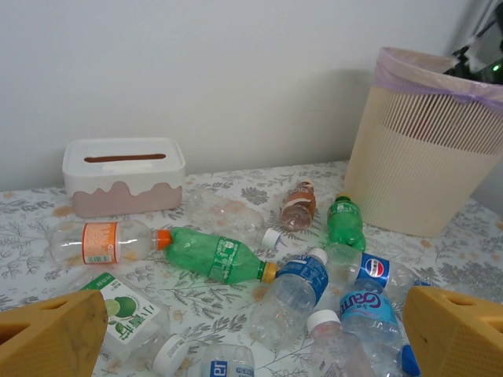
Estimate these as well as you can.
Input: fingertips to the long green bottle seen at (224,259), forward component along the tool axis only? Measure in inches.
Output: 10.6 inches.
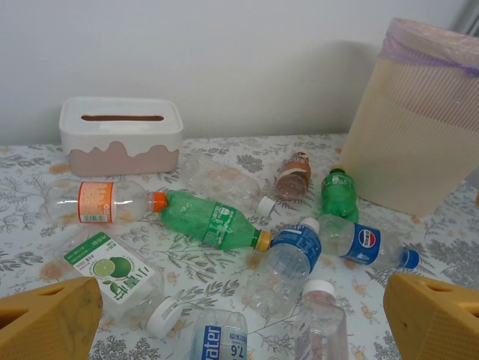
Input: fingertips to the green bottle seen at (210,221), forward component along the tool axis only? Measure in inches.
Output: 10.6 inches.
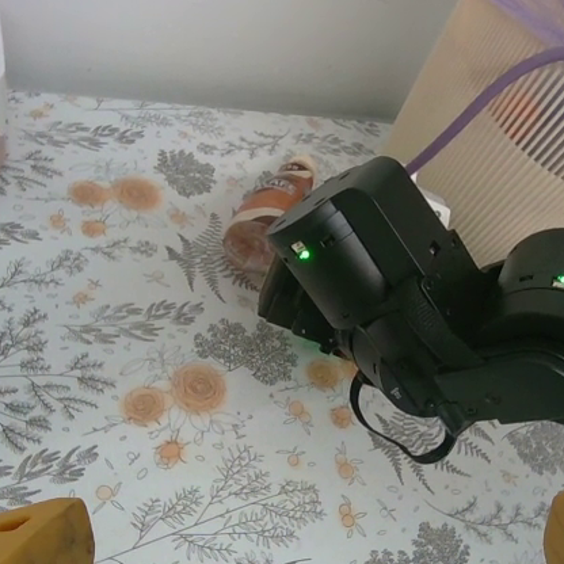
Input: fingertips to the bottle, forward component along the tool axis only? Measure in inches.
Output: 14.1 inches.
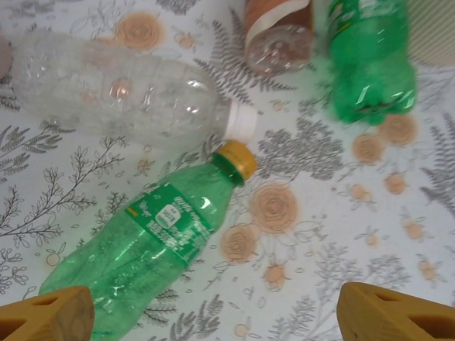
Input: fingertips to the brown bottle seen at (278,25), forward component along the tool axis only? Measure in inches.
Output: 7.0 inches.
